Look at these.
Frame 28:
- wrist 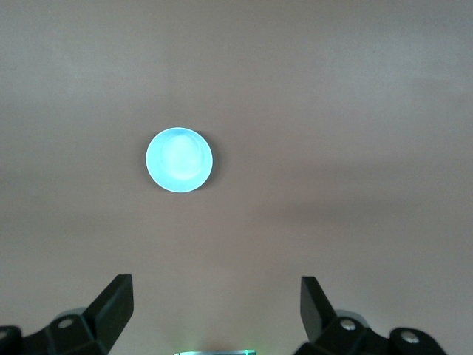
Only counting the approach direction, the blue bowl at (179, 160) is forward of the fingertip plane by 40.4 cm.
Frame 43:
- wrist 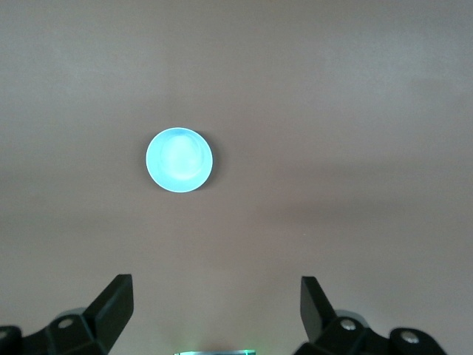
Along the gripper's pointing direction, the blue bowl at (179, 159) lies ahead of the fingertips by 40.4 cm.
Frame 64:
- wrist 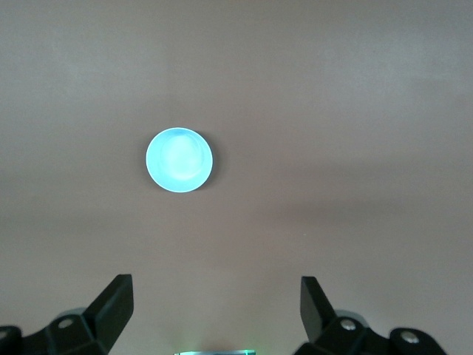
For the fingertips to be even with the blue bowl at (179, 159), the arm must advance 40.4 cm.
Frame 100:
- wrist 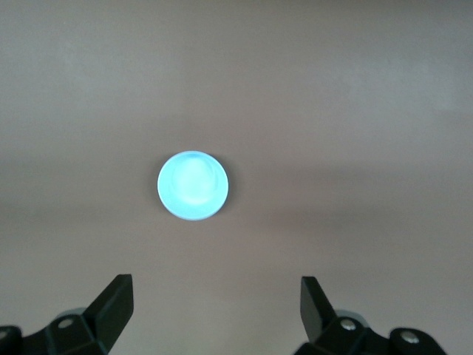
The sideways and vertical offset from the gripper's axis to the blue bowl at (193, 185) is 6.9 cm left and 0.4 cm up.
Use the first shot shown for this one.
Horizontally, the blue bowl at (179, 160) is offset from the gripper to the left.
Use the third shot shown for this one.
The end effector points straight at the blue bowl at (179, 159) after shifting 9.9 cm left and 5.1 cm up.
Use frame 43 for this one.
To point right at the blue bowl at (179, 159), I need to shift 9.9 cm left and 5.0 cm up.
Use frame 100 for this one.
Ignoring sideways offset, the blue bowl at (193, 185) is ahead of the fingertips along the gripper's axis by 36.6 cm.
